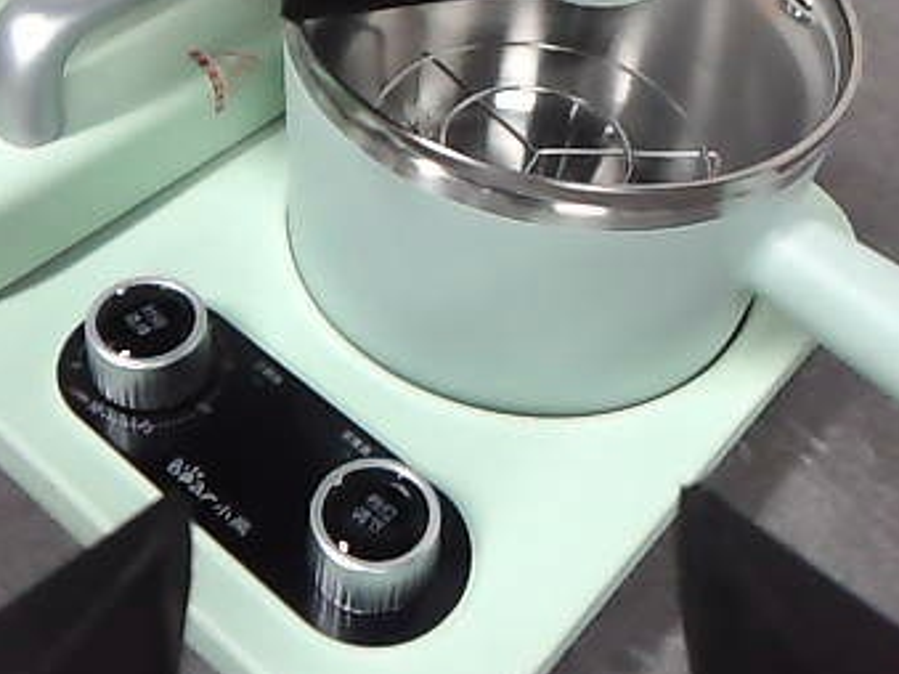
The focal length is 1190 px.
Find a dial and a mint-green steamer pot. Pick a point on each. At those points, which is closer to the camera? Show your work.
Dial: at (149, 325), depth ~ 32.9 cm
Mint-green steamer pot: at (550, 192), depth ~ 28.2 cm
Compare the depths: 28.2 < 32.9
Closer to the camera: mint-green steamer pot
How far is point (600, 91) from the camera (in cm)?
38.8
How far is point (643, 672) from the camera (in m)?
0.354
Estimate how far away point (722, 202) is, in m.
0.292
